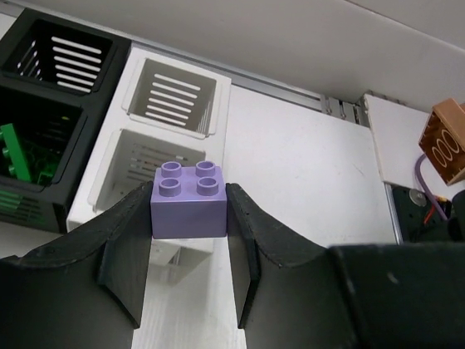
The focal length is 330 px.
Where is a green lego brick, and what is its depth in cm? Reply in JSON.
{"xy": [6, 133], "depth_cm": 27.4}
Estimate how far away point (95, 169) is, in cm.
24.6
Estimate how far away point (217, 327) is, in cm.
33.4
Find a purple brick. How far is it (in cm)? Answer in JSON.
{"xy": [188, 197], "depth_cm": 13.3}
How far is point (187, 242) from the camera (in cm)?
23.8
